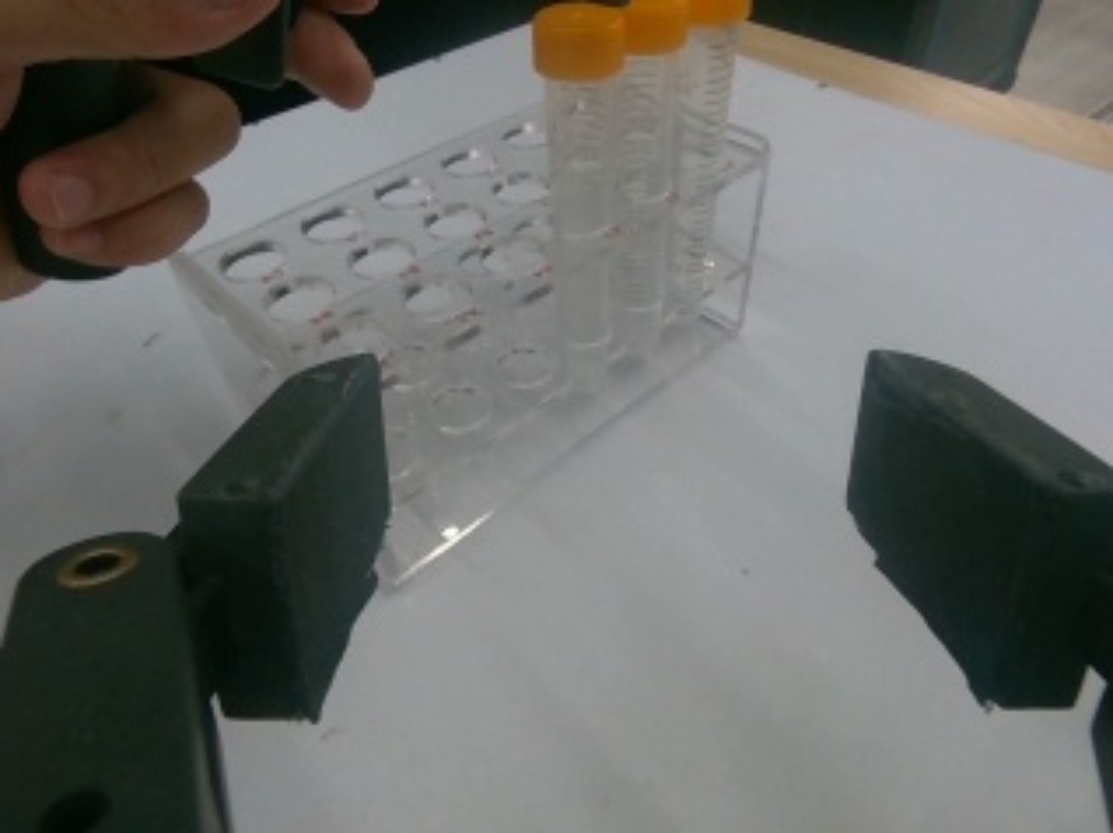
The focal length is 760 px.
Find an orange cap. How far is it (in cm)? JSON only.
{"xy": [575, 29], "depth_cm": 16.5}
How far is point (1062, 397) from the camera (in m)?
0.248
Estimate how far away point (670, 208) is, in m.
0.212
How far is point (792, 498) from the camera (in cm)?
22.4
